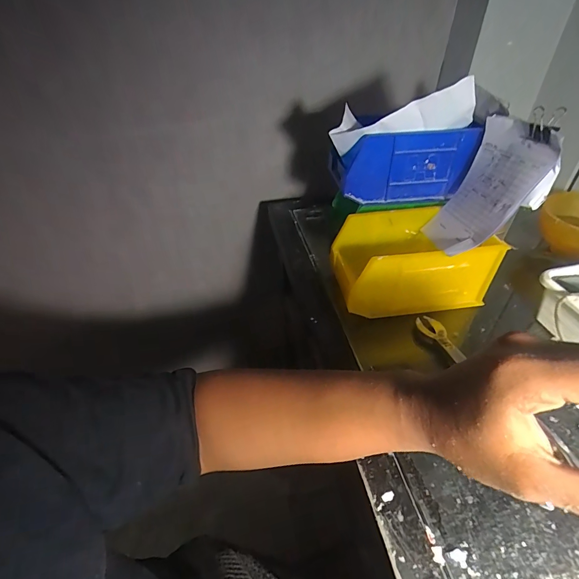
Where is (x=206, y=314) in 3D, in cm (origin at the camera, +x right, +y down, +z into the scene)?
(-20.2, 6.1, 84.0)

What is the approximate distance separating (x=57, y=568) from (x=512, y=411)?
9.48 inches

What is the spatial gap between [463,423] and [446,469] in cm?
11.0

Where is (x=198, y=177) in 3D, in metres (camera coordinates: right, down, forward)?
(-0.173, -0.211, 0.654)

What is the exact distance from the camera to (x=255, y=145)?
0.62m

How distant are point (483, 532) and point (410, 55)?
677mm

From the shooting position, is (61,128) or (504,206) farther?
(61,128)

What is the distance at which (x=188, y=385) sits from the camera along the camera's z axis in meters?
0.34

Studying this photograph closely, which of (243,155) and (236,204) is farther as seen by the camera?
(236,204)

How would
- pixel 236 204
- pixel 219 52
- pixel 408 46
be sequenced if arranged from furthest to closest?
pixel 236 204, pixel 408 46, pixel 219 52

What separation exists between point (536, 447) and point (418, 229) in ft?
1.01

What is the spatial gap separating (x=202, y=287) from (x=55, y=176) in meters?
0.35

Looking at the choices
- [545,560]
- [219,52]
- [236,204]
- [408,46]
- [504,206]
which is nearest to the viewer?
[545,560]

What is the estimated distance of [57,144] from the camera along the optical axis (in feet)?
1.77

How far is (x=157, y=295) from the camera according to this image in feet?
2.64

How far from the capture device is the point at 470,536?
0.813 feet

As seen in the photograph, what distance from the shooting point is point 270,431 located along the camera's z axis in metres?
0.29

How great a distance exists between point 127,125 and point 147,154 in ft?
0.19

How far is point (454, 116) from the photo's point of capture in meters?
0.38

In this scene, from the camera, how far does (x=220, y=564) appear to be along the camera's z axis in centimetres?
28.6

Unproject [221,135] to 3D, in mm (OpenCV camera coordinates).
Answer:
(-115, -261, 585)

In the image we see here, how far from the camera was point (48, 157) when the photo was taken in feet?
1.85

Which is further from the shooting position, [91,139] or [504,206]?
[91,139]
